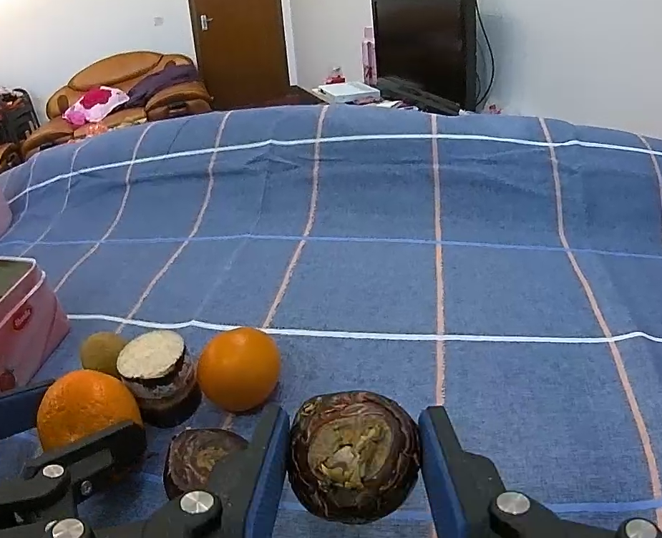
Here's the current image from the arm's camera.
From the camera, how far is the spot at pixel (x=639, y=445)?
~5.3in
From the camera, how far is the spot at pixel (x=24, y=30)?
~113.8in
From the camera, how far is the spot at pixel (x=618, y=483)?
~4.9in
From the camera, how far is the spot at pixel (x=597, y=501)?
~4.8in
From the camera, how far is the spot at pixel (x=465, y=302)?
~8.9in
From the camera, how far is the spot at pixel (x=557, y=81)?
~45.2in
